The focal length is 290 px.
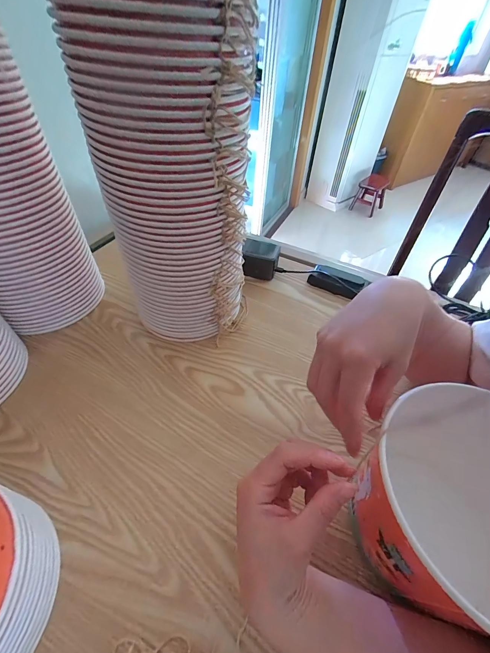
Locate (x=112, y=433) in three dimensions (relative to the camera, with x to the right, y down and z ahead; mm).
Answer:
(-154, 124, 341)

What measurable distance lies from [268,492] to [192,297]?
0.913 feet

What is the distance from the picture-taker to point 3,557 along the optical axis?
201mm

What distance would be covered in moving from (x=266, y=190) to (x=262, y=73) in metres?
0.696

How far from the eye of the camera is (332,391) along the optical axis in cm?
23.5

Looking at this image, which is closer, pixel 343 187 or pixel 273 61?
pixel 273 61

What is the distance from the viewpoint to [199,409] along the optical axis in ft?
1.204

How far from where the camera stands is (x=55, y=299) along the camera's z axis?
0.420m

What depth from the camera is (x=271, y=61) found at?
1.744 meters

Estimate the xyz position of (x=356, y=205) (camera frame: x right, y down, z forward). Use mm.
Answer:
(965, -1048, 2507)

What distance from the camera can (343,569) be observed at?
272 mm

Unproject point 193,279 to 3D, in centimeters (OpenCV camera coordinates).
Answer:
(-7.1, -6.5, 39.9)

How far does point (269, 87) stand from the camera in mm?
1849

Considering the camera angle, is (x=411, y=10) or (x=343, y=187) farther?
(x=343, y=187)

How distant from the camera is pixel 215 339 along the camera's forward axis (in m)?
0.441

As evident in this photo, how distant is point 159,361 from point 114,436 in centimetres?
11.1

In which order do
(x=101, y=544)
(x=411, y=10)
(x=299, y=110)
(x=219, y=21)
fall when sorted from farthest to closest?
(x=299, y=110), (x=411, y=10), (x=101, y=544), (x=219, y=21)

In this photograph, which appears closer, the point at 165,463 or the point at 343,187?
the point at 165,463

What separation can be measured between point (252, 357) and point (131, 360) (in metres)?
0.171

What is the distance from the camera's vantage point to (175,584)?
0.845ft

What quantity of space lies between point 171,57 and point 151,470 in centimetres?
36.7

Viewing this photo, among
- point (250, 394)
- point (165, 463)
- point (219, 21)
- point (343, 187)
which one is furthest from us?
point (343, 187)

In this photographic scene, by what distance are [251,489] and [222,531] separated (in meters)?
0.114
